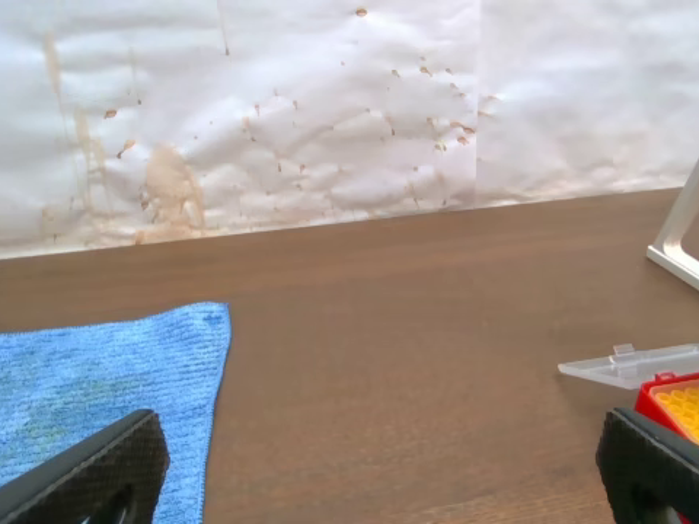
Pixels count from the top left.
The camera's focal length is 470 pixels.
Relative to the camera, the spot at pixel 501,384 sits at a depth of 35 centimetres.
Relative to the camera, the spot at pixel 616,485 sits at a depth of 8 centimetres.
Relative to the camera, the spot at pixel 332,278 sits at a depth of 50 centimetres.
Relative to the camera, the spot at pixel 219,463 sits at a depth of 30 centimetres.
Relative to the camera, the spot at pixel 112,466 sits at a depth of 8 centimetres.
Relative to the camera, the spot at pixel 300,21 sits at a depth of 53 centimetres.
